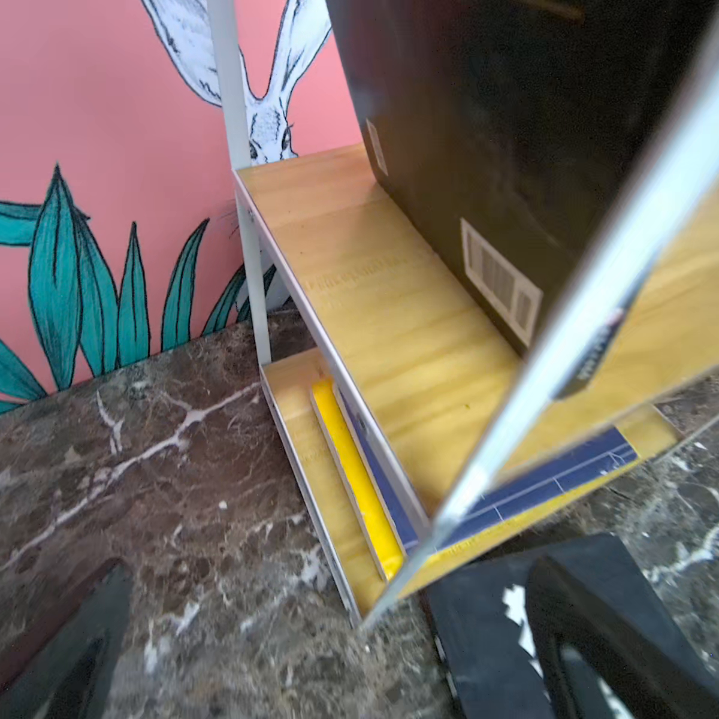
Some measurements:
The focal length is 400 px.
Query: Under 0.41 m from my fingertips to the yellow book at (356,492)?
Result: Yes.
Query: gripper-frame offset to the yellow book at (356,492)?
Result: Right: 0.025 m, then down: 0.120 m, then forward: 0.145 m.
